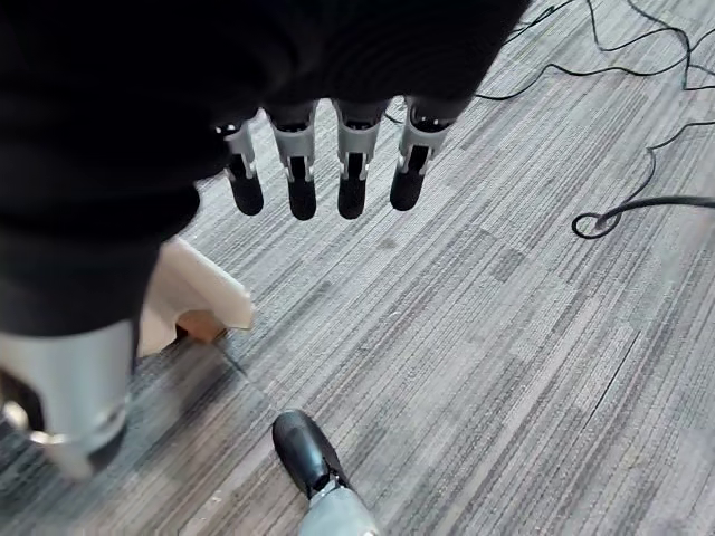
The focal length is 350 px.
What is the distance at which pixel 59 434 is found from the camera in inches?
6.76

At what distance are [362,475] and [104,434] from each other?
47.3cm

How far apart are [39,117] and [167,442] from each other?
2.074 ft

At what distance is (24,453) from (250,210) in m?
0.686

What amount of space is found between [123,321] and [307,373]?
0.522 m

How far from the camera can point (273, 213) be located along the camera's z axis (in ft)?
2.507

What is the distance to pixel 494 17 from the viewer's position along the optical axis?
0.073 meters

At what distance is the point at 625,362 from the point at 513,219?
0.355 m

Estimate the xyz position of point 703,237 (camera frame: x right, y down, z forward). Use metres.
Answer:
(0.803, -0.116, 0.790)

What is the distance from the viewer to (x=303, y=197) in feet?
0.645

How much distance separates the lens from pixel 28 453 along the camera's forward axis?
0.558 m

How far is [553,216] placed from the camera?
785 mm

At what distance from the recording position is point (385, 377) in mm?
639

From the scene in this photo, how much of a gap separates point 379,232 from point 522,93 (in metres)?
0.575

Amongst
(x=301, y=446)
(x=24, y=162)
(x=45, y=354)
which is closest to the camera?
(x=24, y=162)

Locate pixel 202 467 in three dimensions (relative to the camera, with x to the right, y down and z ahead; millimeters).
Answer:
(-239, 292, 571)

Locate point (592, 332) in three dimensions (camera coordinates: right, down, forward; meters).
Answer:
(0.479, 0.087, 0.693)

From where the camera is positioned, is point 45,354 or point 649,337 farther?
point 649,337

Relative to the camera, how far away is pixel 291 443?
55.1 centimetres

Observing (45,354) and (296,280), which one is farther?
(296,280)

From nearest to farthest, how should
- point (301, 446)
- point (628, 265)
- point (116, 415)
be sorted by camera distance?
1. point (116, 415)
2. point (301, 446)
3. point (628, 265)

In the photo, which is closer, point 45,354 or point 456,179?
point 45,354

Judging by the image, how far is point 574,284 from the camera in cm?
72.9
